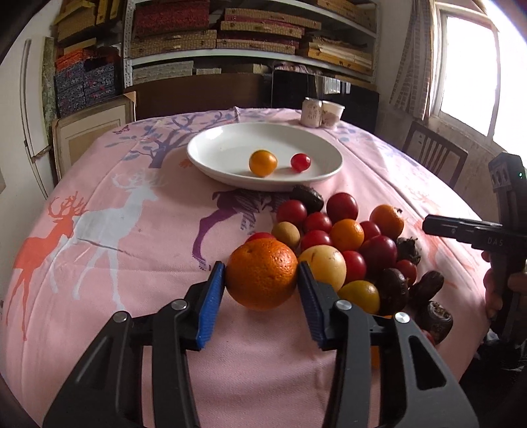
> A horizontal line sweeps down the photo from the top edge. Which of the paper cup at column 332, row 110 or the orange at column 260, row 272 does it touch first?
the paper cup
> Which of the paper cup or the small red tomato at column 317, row 220 could a straight wire from the camera reach using the shorter length?
the small red tomato
> Suppose a depth-based mist overlay is applied to the picture. Which of the small red tomato at column 317, row 220 or the paper cup would be hidden more by the mist?
the paper cup
